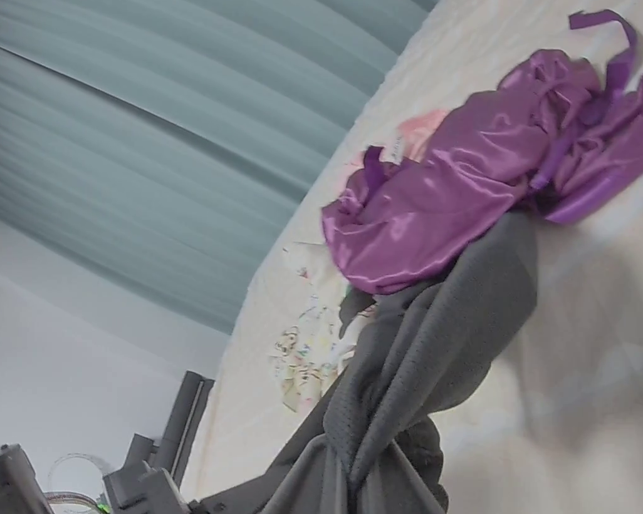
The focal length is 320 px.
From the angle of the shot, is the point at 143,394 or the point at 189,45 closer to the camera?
the point at 189,45

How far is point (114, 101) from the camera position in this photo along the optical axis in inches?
58.38

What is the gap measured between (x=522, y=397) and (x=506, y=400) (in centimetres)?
1.1

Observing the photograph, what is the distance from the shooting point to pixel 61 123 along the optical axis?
1.601 m

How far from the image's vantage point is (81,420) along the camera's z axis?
2.147m

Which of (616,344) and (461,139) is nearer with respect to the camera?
(616,344)

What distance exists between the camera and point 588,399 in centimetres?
12.0

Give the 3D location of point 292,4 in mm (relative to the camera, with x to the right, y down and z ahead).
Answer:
(-130, -1018, 1114)

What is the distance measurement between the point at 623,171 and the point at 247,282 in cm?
237.5

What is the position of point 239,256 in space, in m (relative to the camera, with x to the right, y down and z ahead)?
(-0.562, -0.005, 2.203)

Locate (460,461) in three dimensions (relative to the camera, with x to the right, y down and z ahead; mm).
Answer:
(86, 128, 171)

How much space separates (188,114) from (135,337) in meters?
1.924

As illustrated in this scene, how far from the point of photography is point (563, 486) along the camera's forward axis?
10.9 centimetres

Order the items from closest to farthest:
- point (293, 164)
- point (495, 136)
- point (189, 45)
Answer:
point (495, 136) → point (189, 45) → point (293, 164)

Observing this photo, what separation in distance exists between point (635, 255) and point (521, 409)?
106 millimetres

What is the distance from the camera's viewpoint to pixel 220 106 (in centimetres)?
146.5

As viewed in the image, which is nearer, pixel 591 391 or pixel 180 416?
pixel 591 391

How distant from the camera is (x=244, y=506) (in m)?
0.144

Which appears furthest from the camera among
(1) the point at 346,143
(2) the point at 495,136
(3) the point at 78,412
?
(3) the point at 78,412

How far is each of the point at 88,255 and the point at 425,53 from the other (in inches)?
114.03

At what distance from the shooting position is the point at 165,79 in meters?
1.384

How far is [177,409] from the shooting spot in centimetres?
235.3

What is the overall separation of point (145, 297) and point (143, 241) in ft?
2.378
